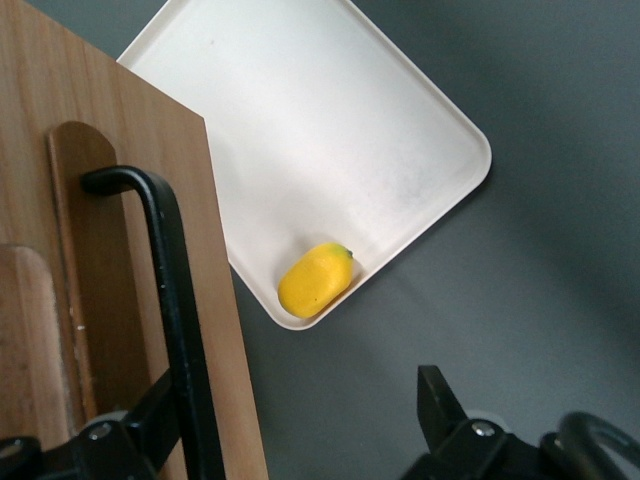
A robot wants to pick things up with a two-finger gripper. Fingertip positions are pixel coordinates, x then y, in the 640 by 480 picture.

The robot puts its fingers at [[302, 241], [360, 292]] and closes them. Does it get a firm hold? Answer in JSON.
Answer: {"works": true}

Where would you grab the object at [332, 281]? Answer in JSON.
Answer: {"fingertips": [[297, 252], [344, 304]]}

